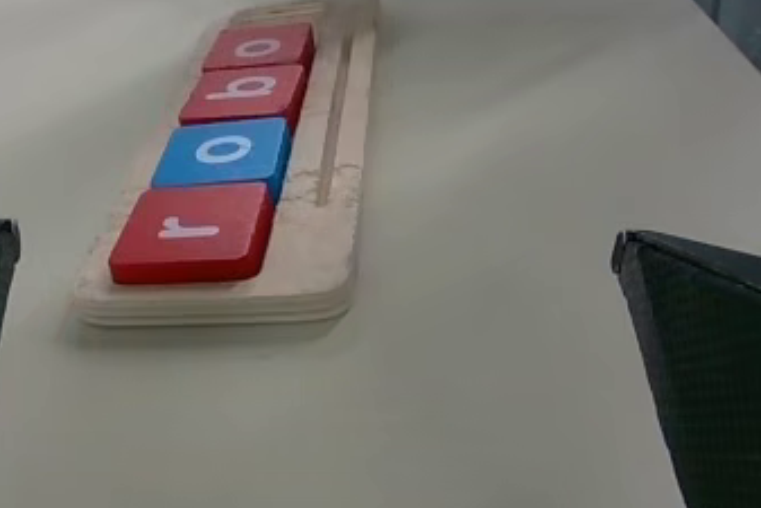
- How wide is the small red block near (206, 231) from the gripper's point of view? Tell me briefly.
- Somewhere near 3.3 cm.
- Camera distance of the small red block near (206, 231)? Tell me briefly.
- 19.6 cm, roughly.
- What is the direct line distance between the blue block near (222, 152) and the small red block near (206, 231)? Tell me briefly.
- My estimate is 3.5 cm.
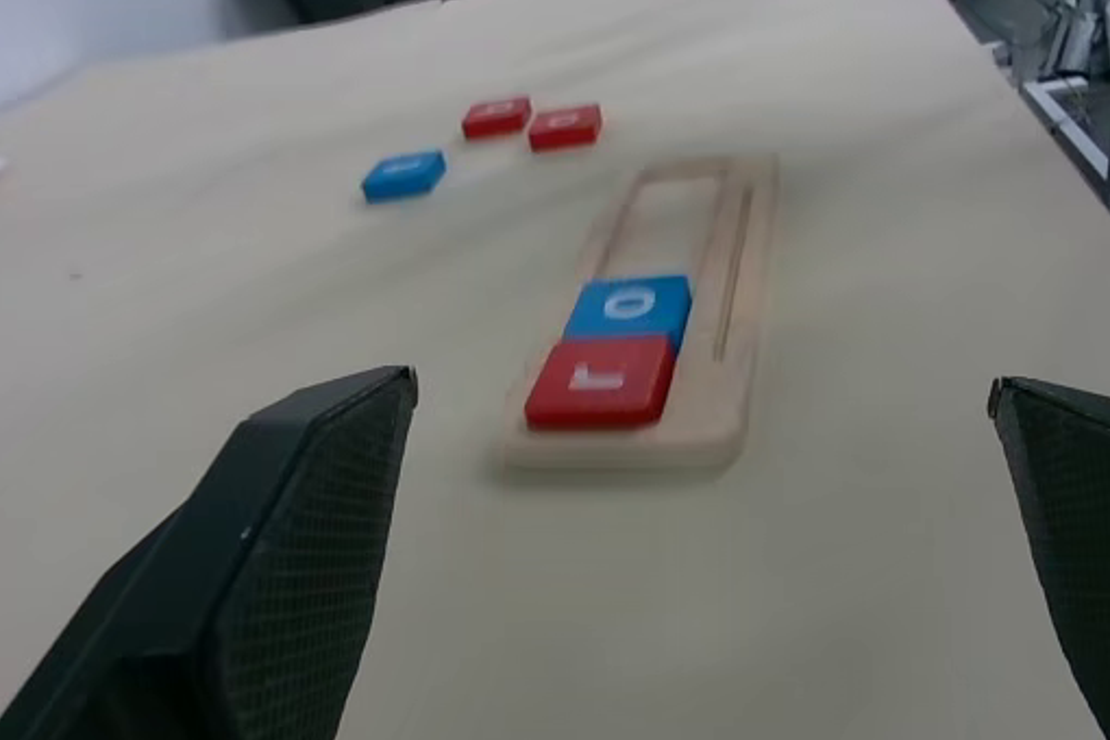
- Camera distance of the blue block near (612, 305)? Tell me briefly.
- 23.6 cm, roughly.
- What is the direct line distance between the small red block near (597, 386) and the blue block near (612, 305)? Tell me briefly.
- My estimate is 3.7 cm.
